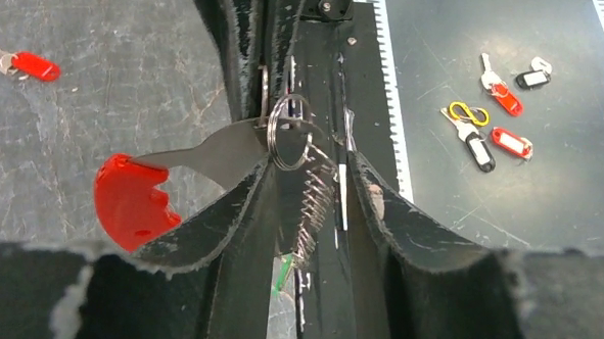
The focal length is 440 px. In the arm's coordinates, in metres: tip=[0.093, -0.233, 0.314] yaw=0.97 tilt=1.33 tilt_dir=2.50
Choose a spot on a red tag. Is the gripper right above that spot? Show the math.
Red tag: pixel (135, 215)
Where the gripper would land: (264, 259)
Gap right in the image ≈ -0.061 m
Gap up in the image ≈ -0.014 m (measured parallel to the ground, though from here the point appears above the landing spot)
Image right, in the arm's axes = (cos(yaw), sin(yaw)) = (cos(0.97), sin(0.97)) = (0.565, 0.825)
Image up, in the arm's axes = (-sin(yaw), cos(yaw)) = (-0.825, 0.565)
Move = gap right × image right + gap up × image up = -0.061 × (0.565, 0.825) + (-0.014) × (-0.825, 0.565) = (-0.023, -0.058) m
Target = tip + move = (0.093, -0.233) + (-0.023, -0.058) = (0.070, -0.291) m
Distance to move = √((-0.023)² + (-0.058)²) = 0.062 m
Lined up (within 0.02 m)? 0.062 ≥ 0.02, so no
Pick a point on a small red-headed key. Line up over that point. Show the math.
Small red-headed key: pixel (514, 144)
Where the gripper would land: (264, 259)
Gap right in the image ≈ 0.289 m
Gap up in the image ≈ 0.132 m
Image right, in the arm's axes = (cos(yaw), sin(yaw)) = (cos(0.97), sin(0.97)) = (0.565, 0.825)
Image up, in the arm's axes = (-sin(yaw), cos(yaw)) = (-0.825, 0.565)
Move = gap right × image right + gap up × image up = 0.289 × (0.565, 0.825) + 0.132 × (-0.825, 0.565) = (0.054, 0.313) m
Target = tip + move = (0.093, -0.233) + (0.054, 0.313) = (0.147, 0.080) m
Distance to move = √(0.054² + 0.313²) = 0.318 m
Lined up already (within 0.02 m)? 0.318 ≥ 0.02, so no
